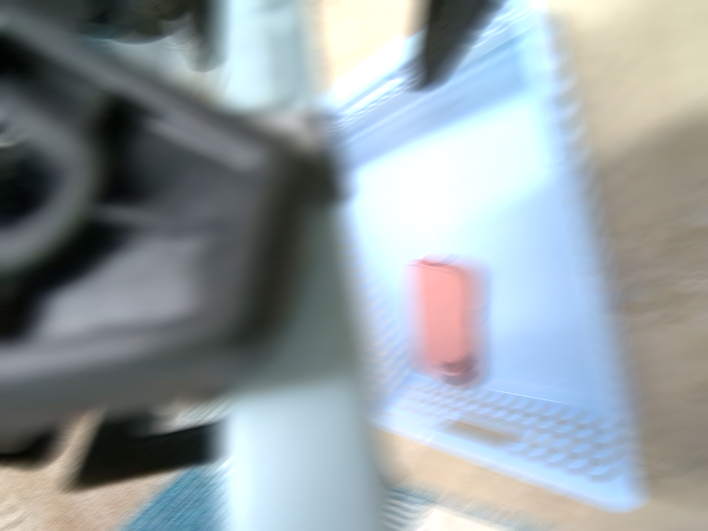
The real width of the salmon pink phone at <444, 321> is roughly 3 inches.
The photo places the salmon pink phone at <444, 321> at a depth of 14 inches.
